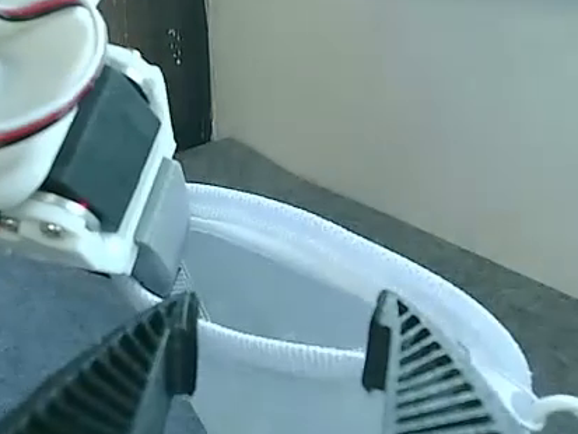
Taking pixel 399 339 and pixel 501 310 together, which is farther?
pixel 501 310

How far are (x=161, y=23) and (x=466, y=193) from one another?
0.38m

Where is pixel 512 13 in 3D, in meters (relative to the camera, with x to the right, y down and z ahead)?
(0.160, -0.146, 0.459)

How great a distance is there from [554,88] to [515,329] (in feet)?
0.57

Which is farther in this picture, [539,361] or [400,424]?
[539,361]

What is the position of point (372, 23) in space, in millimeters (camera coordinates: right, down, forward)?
(73, -169, 550)

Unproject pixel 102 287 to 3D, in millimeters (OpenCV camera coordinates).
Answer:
(-147, 56, 494)

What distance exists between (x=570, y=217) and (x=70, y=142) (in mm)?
438

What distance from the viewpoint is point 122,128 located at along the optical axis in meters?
0.14

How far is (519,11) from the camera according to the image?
45.5cm

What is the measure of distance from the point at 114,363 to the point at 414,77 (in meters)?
0.48

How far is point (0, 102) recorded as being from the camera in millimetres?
119

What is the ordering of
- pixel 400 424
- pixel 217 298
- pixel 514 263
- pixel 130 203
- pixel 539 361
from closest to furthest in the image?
pixel 400 424 < pixel 130 203 < pixel 217 298 < pixel 539 361 < pixel 514 263

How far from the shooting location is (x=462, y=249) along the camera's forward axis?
0.56m

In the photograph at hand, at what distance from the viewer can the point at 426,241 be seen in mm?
569

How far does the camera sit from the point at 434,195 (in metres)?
0.57

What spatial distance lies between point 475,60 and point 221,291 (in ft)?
1.18

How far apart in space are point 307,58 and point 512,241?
259 millimetres

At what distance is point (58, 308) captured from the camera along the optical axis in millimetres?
471

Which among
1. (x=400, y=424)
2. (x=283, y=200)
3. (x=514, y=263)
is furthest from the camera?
(x=283, y=200)

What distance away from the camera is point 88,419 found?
9.1cm

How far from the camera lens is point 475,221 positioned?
1.787ft

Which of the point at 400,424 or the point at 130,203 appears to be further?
the point at 130,203
